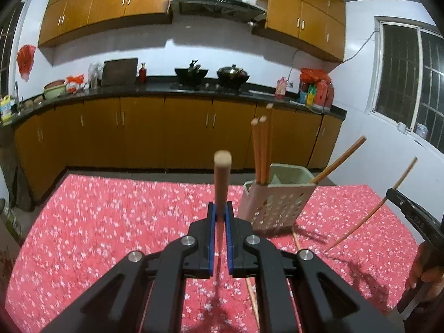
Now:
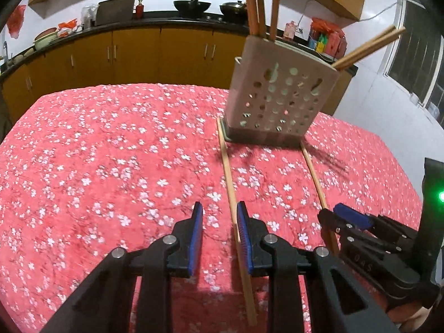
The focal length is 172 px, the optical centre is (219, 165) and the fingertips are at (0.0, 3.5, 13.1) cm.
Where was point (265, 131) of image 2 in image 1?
[266, 229]
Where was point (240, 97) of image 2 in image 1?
[249, 215]
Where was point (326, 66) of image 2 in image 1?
[305, 185]
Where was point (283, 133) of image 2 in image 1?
[277, 227]
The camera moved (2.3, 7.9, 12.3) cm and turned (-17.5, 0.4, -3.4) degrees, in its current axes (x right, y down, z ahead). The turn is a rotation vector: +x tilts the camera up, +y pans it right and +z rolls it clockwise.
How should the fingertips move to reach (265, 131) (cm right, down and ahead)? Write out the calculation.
In image 1: (266, 229)
Lens distortion: too large to triangulate
Estimated depth ≈ 23.1 cm
Right of the camera ≈ 6.4 cm
Down from the camera ≈ -4.6 cm
From the fingertips = (right, down, depth) − fingertips = (6.4, -4.6, 23.1) − (0.0, 3.5, 13.1) = (6.4, -8.1, 10.0) cm
Would closing now pinch that exact spot? no
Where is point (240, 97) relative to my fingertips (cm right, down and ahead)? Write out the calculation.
In image 1: (249, 215)
Lens distortion: too large to triangulate
Estimated depth ≈ 18.9 cm
Right of the camera ≈ 2.4 cm
Down from the camera ≈ -7.8 cm
From the fingertips = (right, down, depth) − fingertips = (2.4, -7.8, 18.9) − (0.0, 3.5, 13.1) = (2.4, -11.3, 5.8) cm
Would closing now pinch that exact spot? no
